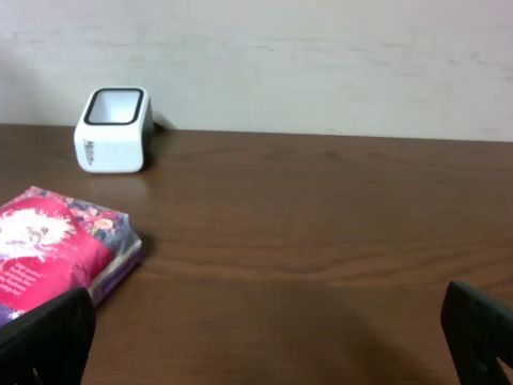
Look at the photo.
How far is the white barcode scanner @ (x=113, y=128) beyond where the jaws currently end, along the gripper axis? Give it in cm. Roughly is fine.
Still 37 cm.
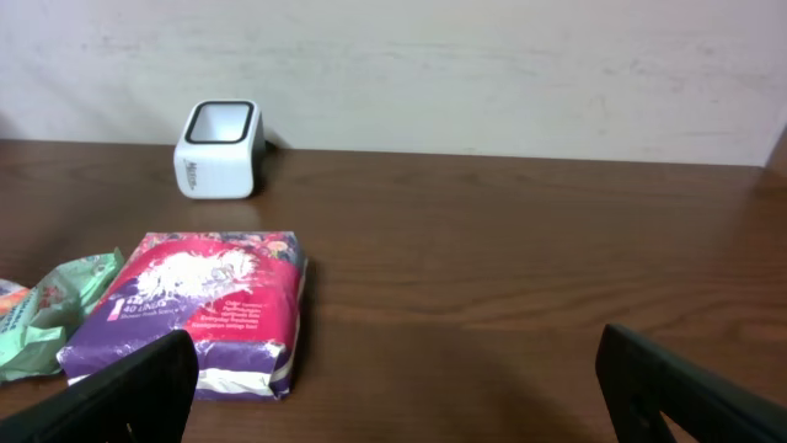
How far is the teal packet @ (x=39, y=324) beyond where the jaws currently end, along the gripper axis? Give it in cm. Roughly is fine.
Still 13 cm.
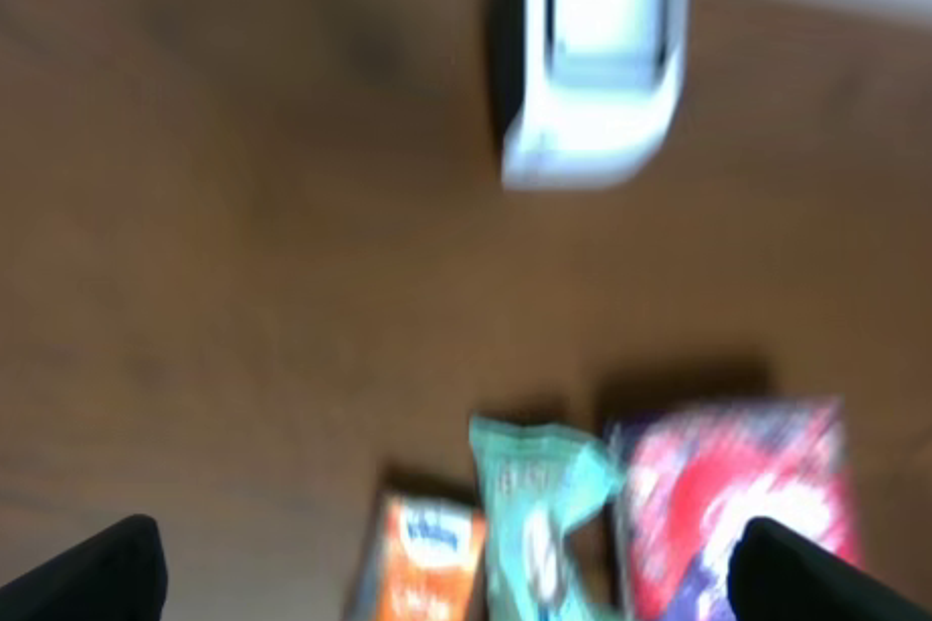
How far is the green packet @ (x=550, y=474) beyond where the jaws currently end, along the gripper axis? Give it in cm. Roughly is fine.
Still 19 cm.
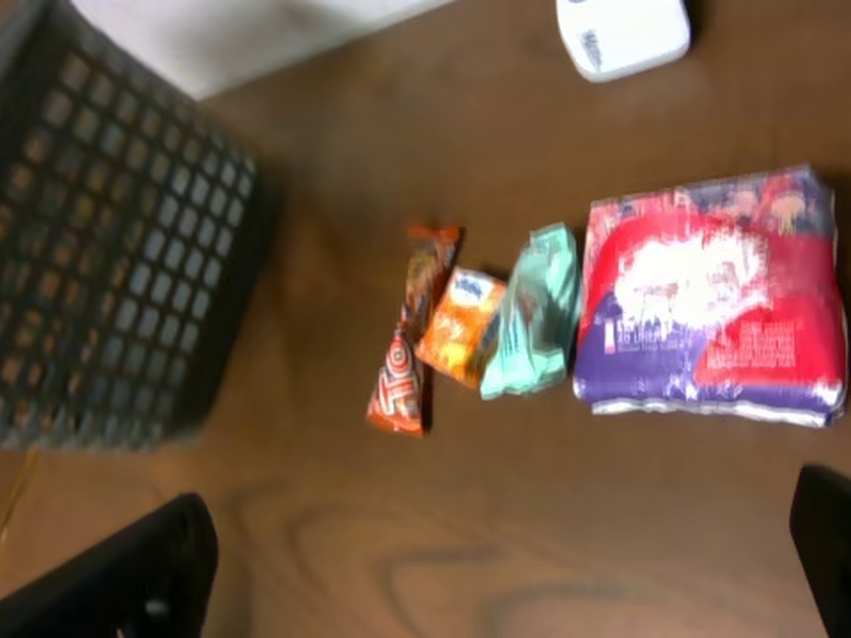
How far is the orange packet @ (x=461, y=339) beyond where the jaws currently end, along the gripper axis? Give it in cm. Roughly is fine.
Still 29 cm.
